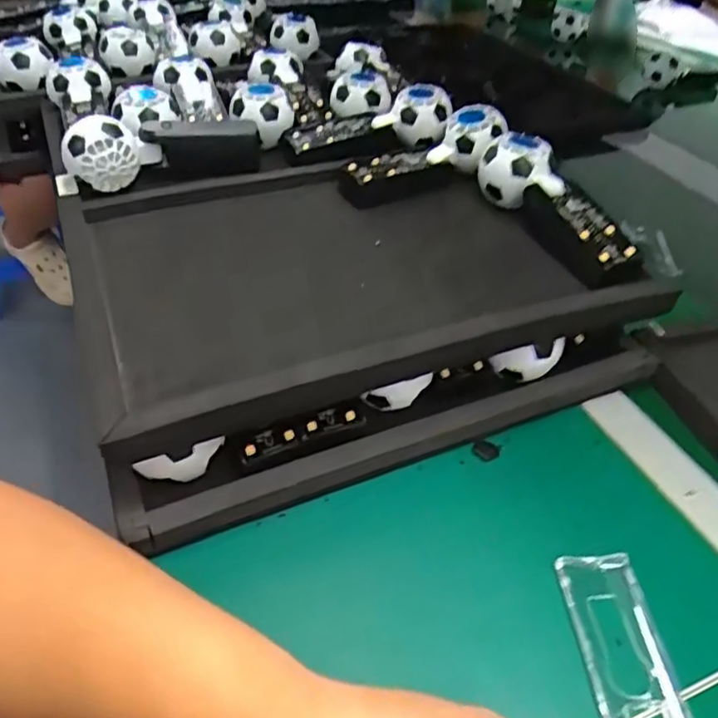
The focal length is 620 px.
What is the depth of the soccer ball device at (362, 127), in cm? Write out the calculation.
Endpoints: (285, 137), (448, 115)
Real size ≈ 16.4 cm
Apparent size = √((448 − 285)² + (137 − 115)²) = 164 px
Depth = focal length × real size ÷ apparent size = 620 × 16.4 ÷ 164 = 62.0 cm
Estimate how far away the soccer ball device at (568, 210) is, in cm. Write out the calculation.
Endpoints: (496, 137), (635, 276)
Real size ≈ 16.3 cm
Apparent size = √((635 − 496)² + (276 − 137)²) = 197 px
Depth = focal length × real size ÷ apparent size = 620 × 16.3 ÷ 197 = 51.3 cm
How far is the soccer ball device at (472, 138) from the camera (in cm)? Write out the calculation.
Endpoints: (483, 104), (433, 165)
Real size ≈ 7.4 cm
Apparent size = √((483 − 433)² + (165 − 104)²) = 79 px
Depth = focal length × real size ÷ apparent size = 620 × 7.4 ÷ 79 = 58.1 cm
